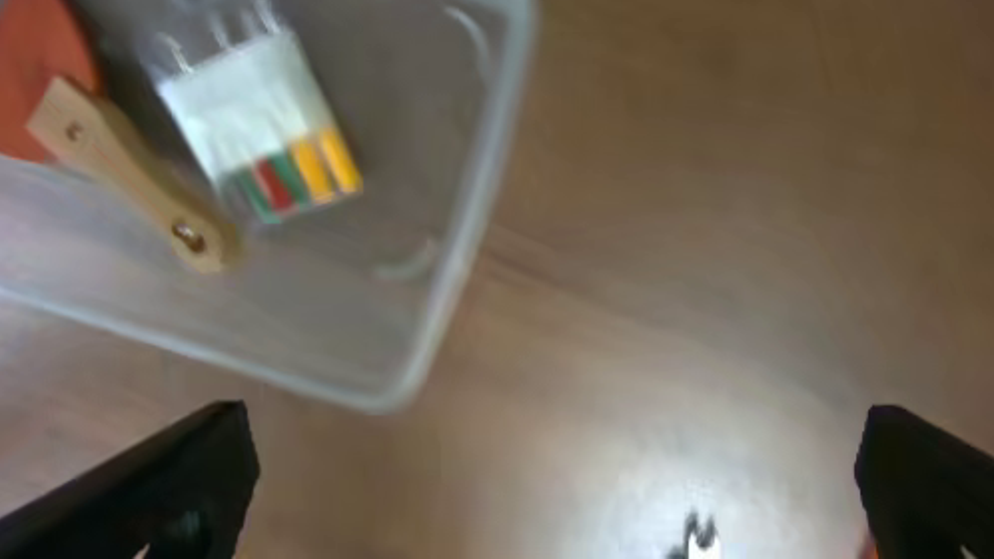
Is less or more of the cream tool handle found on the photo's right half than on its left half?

less

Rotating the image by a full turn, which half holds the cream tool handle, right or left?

left

